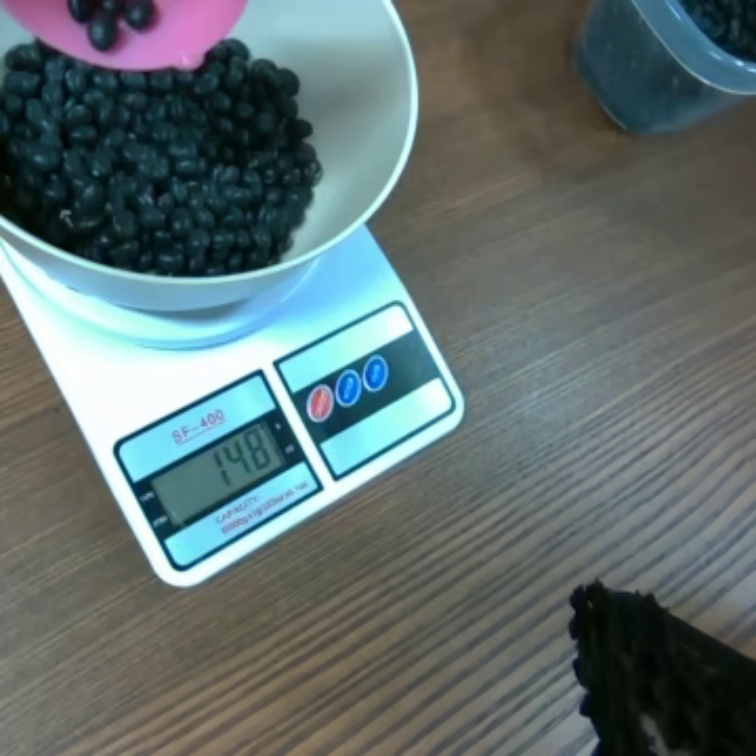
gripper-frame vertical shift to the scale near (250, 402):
down by 57 mm
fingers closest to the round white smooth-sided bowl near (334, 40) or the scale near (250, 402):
the scale
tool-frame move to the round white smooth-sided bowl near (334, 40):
right by 22 mm, up by 74 mm, forward by 230 mm
